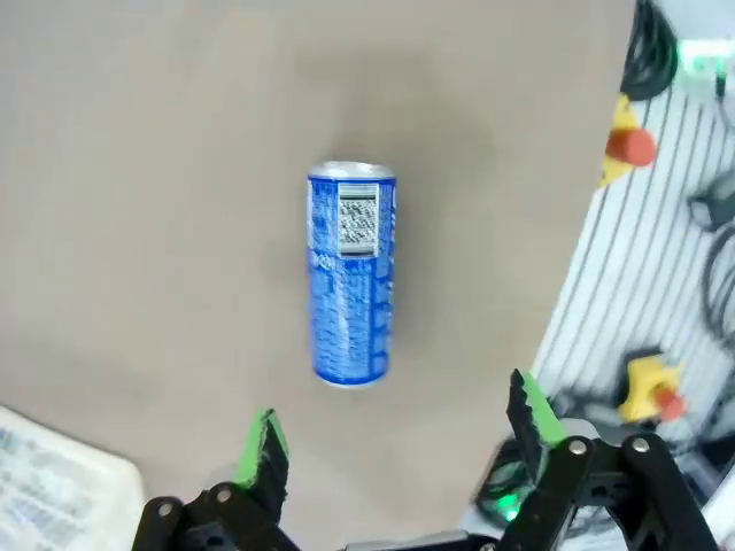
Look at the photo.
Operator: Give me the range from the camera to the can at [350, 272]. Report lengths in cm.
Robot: 23.0
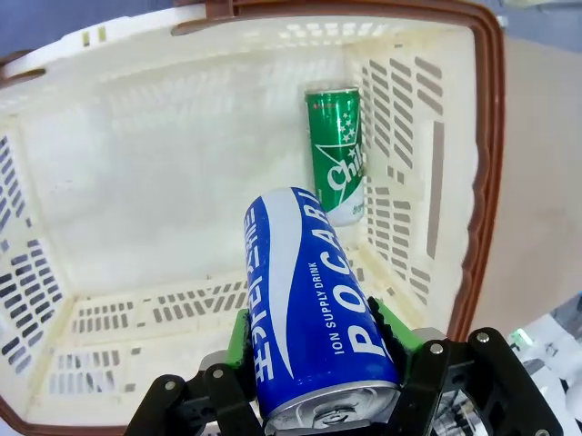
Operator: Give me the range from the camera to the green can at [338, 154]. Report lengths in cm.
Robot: 29.4
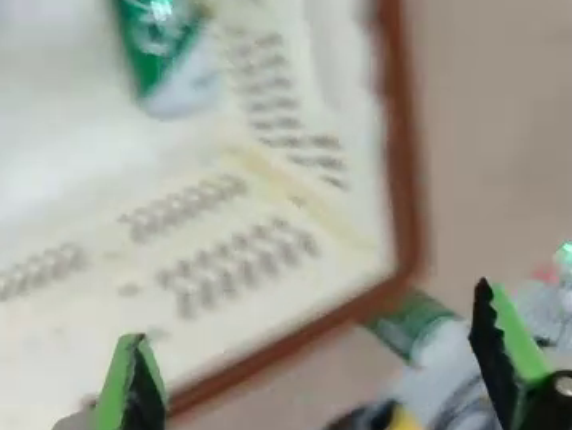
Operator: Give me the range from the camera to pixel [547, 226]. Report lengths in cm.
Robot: 66.0
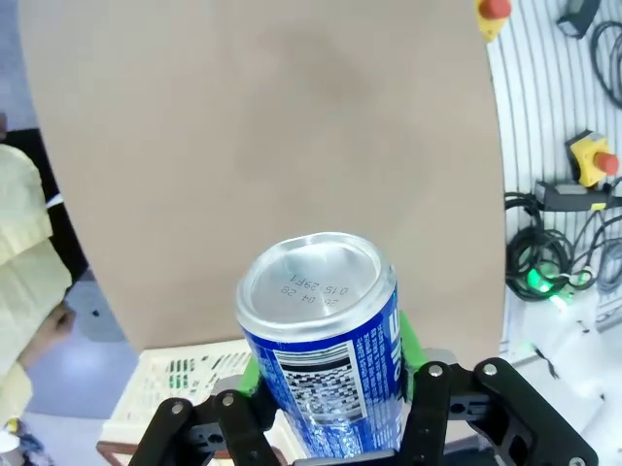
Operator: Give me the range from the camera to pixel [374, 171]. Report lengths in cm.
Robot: 40.7
